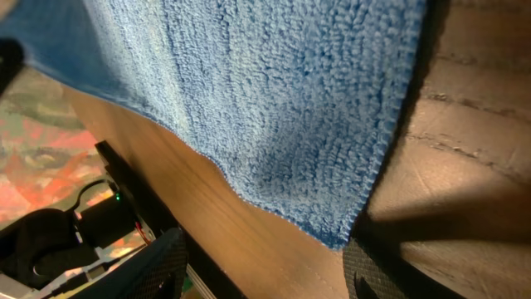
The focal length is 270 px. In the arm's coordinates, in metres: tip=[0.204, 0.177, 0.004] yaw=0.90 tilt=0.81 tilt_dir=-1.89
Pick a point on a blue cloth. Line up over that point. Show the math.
Blue cloth: at (270, 78)
Where the gripper would land: (297, 215)
Gap right in the image ≈ -0.018 m
Gap up in the image ≈ 0.051 m
Image right, in the arm's axes = (cos(yaw), sin(yaw)) = (cos(0.90), sin(0.90)) = (0.622, 0.783)
Image up, in the arm's axes = (-sin(yaw), cos(yaw)) = (-0.783, 0.622)
Move = gap right × image right + gap up × image up = -0.018 × (0.622, 0.783) + 0.051 × (-0.783, 0.622) = (-0.051, 0.018) m
Target = tip + move = (0.204, 0.177) + (-0.051, 0.018) = (0.153, 0.195) m
Length of the move = √((-0.051)² + 0.018²) = 0.054 m
Already lined up (within 0.02 m)? 0.054 ≥ 0.02, so no
